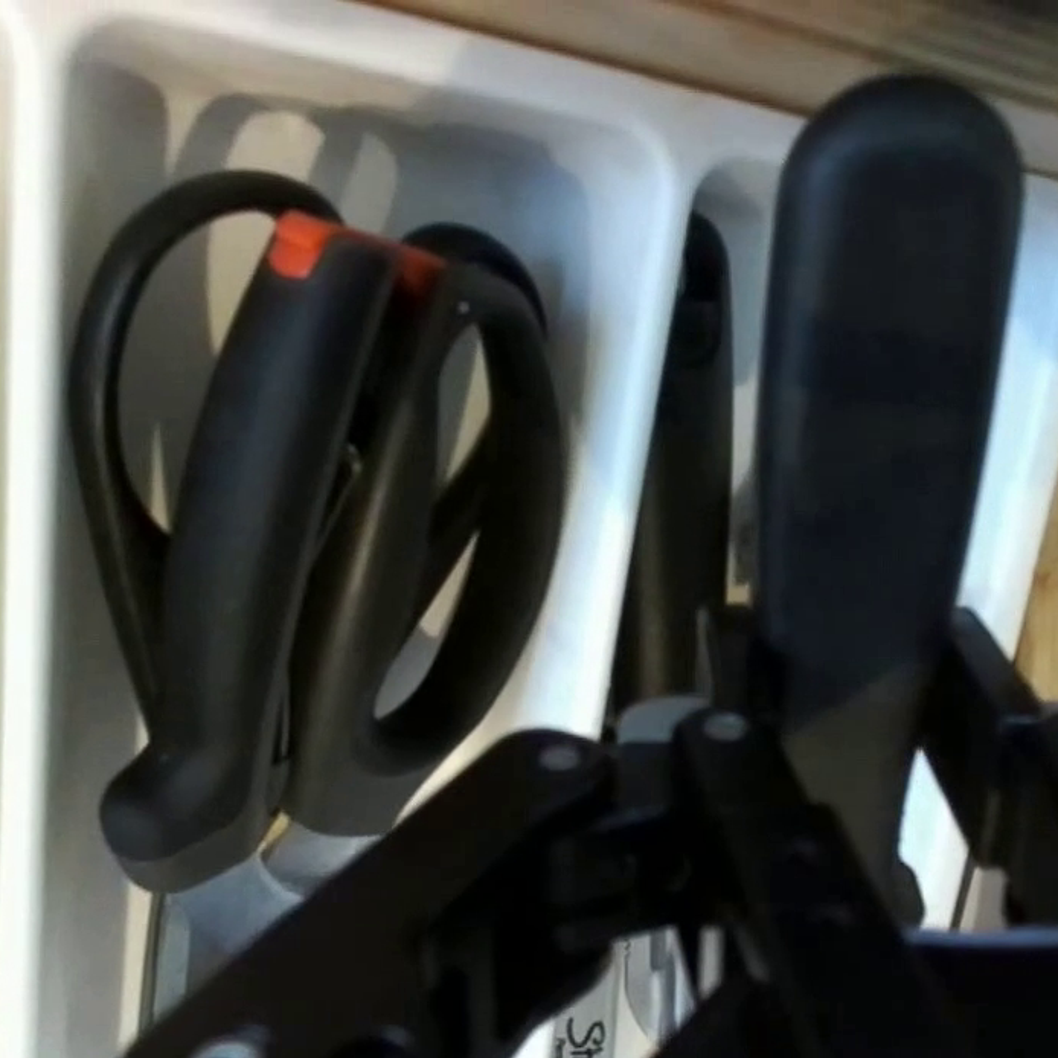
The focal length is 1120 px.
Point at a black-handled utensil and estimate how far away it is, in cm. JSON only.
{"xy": [267, 599], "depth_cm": 16.5}
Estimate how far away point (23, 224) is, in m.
0.148
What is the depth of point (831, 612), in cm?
15.5
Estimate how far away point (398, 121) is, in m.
0.188
